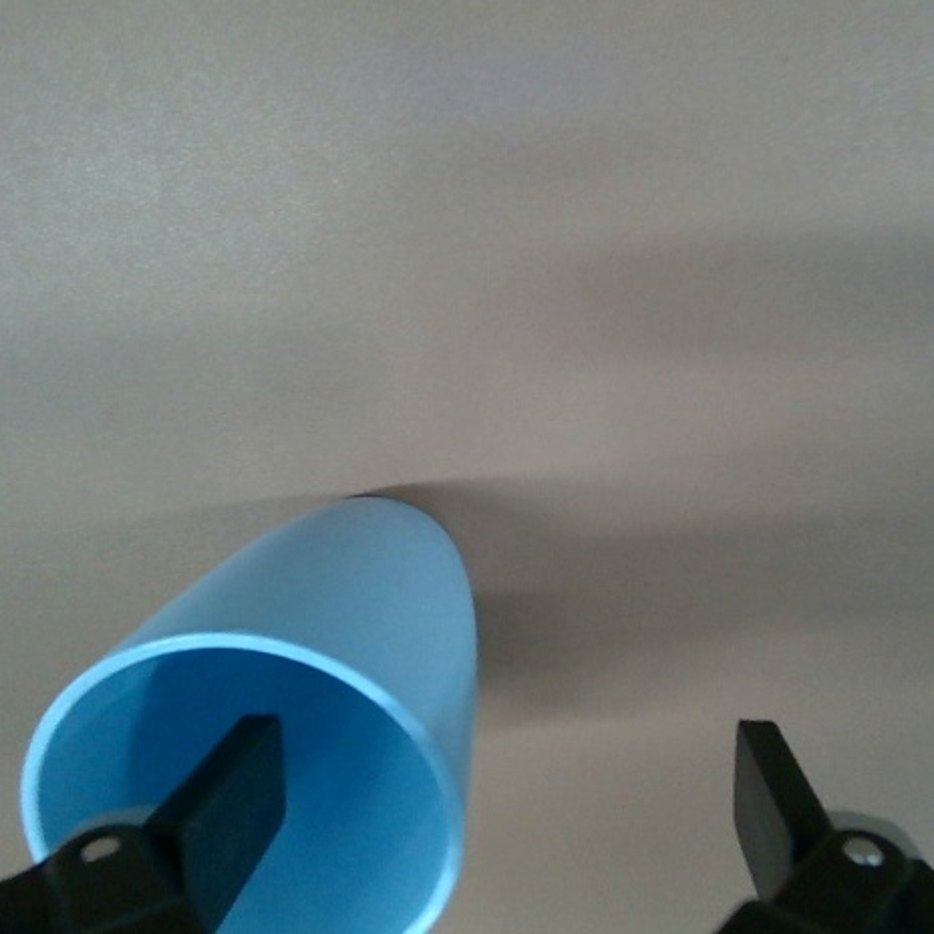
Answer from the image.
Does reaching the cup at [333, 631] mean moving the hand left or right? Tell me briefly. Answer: Aligning the TCP with the cup at [333, 631] requires a shift to the left.
